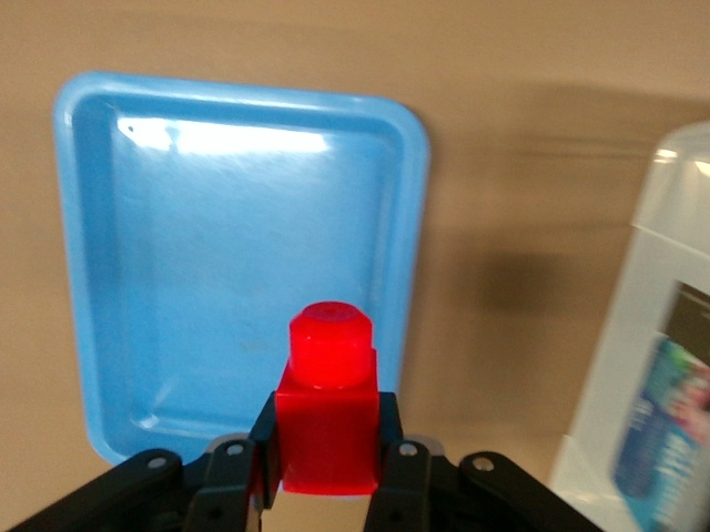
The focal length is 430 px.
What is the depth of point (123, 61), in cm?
31.0
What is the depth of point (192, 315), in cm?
36.4
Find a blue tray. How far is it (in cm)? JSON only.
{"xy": [225, 207], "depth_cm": 33.6}
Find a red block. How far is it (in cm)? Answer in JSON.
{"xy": [326, 392], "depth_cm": 13.1}
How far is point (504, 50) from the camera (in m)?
0.29
